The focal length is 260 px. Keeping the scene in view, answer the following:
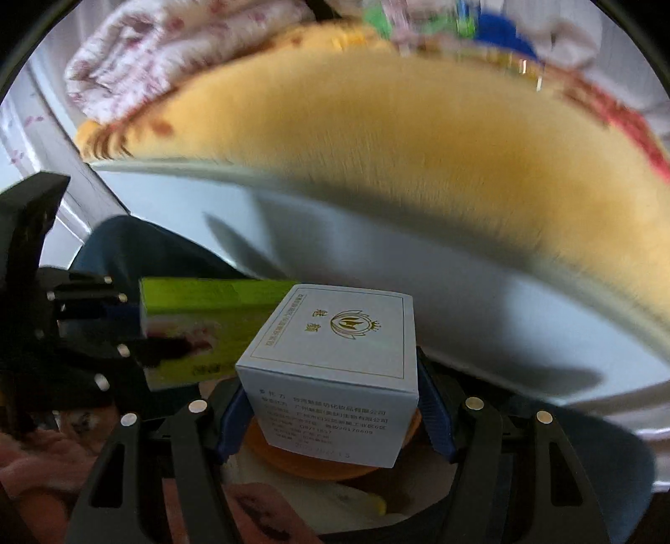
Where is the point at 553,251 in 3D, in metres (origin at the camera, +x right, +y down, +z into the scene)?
(0.102, -0.018, 0.088)

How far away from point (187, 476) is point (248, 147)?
0.170 metres

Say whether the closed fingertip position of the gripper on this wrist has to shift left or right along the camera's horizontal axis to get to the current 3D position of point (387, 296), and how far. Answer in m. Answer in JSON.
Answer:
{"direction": "right", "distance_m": 0.023}

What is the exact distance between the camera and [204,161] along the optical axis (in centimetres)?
16.7

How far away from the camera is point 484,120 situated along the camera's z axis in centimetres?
8.6

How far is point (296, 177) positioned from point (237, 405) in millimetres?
129

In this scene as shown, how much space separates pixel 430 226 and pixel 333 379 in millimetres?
102

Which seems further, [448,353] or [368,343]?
[448,353]

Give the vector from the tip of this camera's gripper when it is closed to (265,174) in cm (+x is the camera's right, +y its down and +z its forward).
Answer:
(-5.0, -11.5, 2.7)

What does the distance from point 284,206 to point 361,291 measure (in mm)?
165

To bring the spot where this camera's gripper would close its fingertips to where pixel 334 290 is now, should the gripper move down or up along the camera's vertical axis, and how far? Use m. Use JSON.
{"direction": "up", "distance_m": 0.037}

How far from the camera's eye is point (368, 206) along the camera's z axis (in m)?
0.147

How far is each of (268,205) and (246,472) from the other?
1.019ft

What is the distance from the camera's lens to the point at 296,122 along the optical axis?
12.2 centimetres

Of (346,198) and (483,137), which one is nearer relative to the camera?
(483,137)

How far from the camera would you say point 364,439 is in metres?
0.087

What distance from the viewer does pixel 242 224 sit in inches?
13.32

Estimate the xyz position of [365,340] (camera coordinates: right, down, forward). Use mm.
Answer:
(10, 18, 93)

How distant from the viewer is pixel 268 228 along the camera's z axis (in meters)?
0.312

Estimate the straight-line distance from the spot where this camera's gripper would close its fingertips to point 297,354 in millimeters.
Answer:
47

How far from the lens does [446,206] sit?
4.37 inches

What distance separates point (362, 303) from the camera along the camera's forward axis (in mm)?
113

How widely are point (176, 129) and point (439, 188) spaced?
0.688ft

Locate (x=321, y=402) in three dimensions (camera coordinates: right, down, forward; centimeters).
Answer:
(-0.5, 3.7, 8.0)

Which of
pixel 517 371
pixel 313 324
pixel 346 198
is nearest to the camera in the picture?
pixel 313 324

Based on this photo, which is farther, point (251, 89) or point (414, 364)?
point (251, 89)

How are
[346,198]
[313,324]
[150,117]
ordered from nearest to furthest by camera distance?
[313,324]
[346,198]
[150,117]
